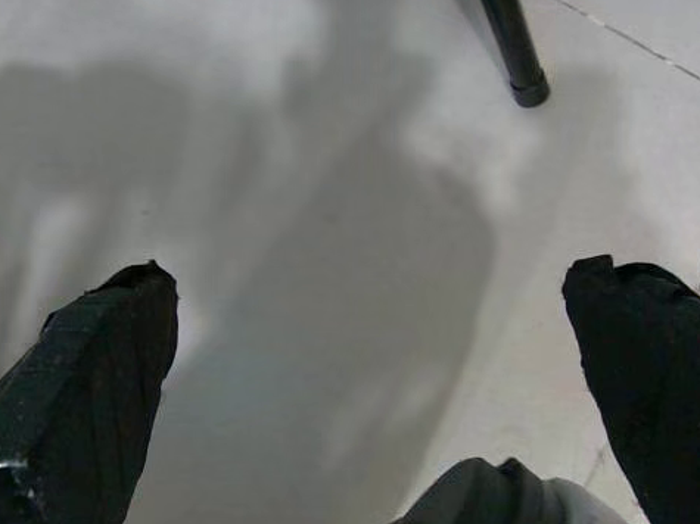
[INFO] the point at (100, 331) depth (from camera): 74 mm
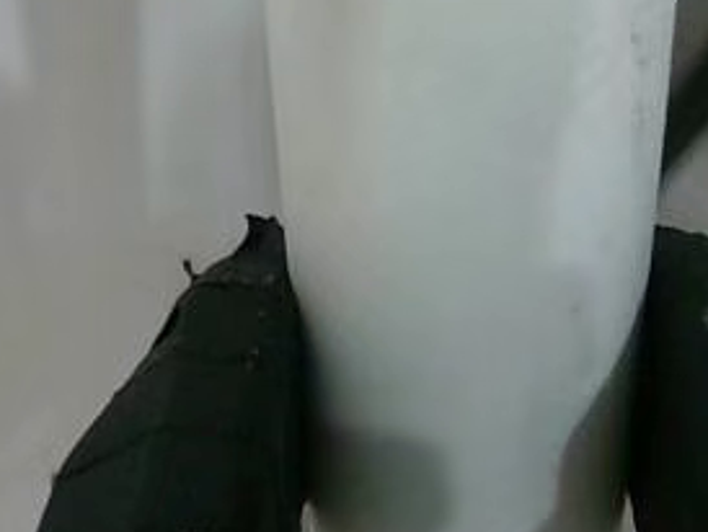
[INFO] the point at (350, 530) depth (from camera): 92 mm
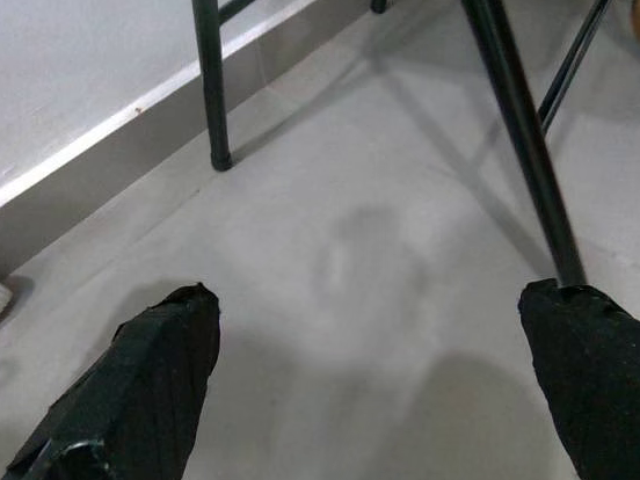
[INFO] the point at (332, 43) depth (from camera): 749 mm
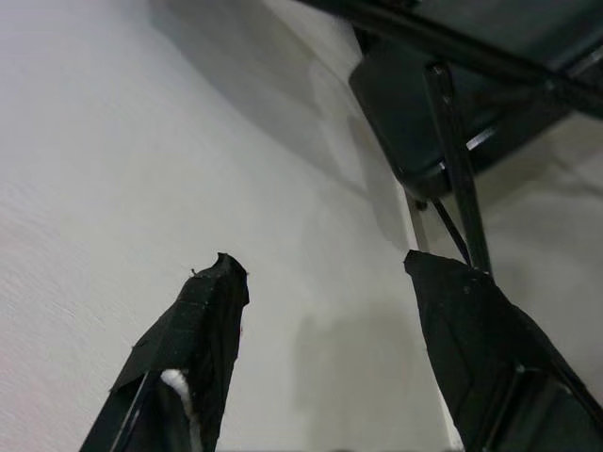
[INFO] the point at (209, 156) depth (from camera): 351 mm
